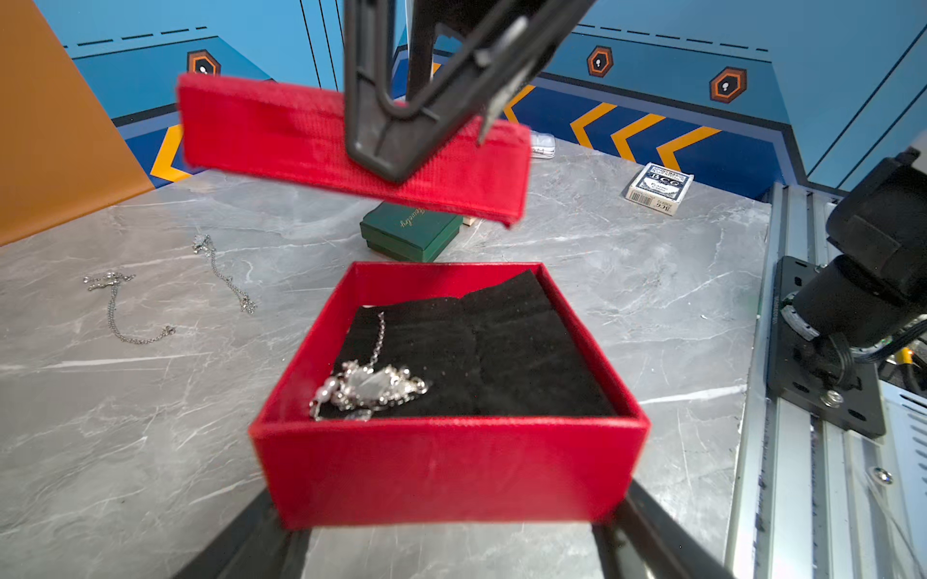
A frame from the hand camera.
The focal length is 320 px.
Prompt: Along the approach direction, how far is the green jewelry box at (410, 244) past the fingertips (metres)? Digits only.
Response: 0.258

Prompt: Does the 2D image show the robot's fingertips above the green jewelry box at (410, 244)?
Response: nope

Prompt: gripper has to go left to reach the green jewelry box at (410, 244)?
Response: yep

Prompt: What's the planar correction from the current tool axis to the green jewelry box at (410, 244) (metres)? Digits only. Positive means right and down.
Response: -0.045, 0.031

